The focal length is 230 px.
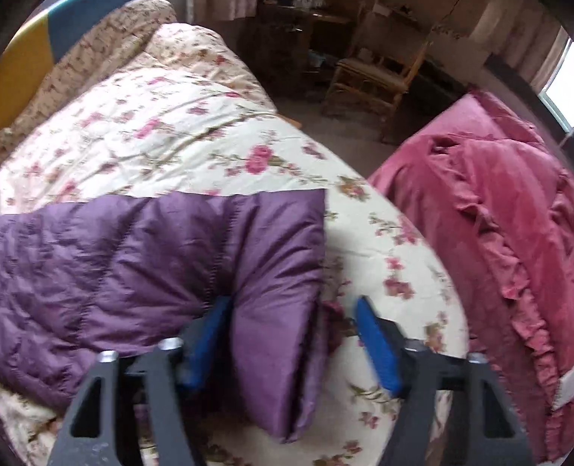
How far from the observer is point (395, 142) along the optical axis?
3.397 ft

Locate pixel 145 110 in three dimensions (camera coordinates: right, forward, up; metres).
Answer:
(-0.166, 0.206, 0.146)

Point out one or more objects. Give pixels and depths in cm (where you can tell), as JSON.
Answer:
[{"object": "pink ruffled blanket", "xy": [498, 236]}, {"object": "wooden chair", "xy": [370, 78], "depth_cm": 87.0}]

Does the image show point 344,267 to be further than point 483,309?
No

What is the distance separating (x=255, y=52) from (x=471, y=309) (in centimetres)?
137.0

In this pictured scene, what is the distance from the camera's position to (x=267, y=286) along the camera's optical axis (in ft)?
0.36

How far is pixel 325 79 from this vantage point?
113.2cm

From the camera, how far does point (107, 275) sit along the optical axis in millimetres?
103

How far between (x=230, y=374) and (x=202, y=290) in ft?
0.16

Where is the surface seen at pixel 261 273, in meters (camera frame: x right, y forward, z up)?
(-0.013, 0.115, -0.020)

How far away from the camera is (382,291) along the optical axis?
13.7 centimetres

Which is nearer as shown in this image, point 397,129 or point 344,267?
point 344,267

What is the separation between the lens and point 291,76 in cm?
107.3

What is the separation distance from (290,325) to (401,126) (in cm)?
139.8

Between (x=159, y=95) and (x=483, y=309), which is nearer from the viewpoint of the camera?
(x=159, y=95)

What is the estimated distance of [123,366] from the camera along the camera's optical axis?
5.5 cm

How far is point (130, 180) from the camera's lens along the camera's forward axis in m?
0.16
